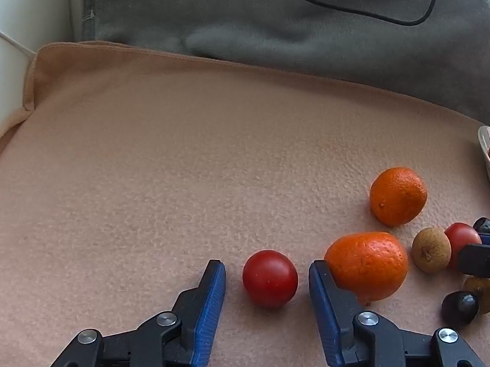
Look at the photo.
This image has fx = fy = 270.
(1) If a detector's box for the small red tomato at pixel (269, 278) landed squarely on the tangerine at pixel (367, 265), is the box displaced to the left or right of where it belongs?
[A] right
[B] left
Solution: A
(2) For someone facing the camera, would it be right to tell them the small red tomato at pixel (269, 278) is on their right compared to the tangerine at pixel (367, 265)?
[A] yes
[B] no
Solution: A
